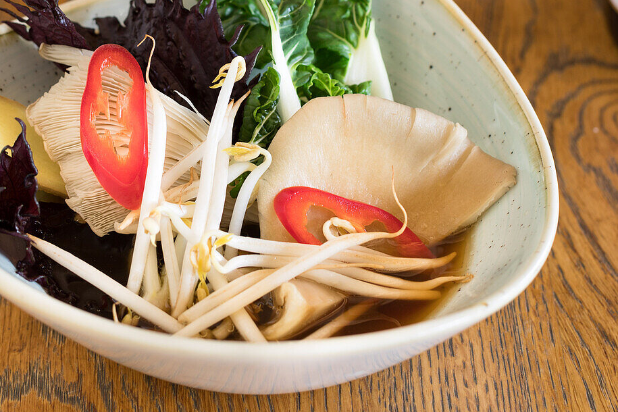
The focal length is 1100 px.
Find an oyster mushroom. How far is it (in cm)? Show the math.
Location: (369, 159)
Endpoints: (271, 150), (514, 181)
Apparent span = √((514 − 271)² + (181 − 150)²) = 245 px
True span ≈ 6.4 cm
Depth = focal length × true span / apparent span = 1100 × 6.4 / 245 = 28.7 cm
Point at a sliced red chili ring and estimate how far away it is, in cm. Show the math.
Location: (342, 209)
Endpoints: (274, 200), (431, 252)
Apparent span = √((431 − 274)² + (252 − 200)²) = 165 px
True span ≈ 4.3 cm
Depth = focal length × true span / apparent span = 1100 × 4.3 / 165 = 28.7 cm
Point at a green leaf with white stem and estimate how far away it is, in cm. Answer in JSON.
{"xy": [277, 28], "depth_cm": 31.6}
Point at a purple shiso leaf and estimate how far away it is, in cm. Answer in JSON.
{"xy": [157, 19], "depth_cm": 31.8}
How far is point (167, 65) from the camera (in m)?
0.316
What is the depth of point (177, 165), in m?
0.291
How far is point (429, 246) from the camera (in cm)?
29.2
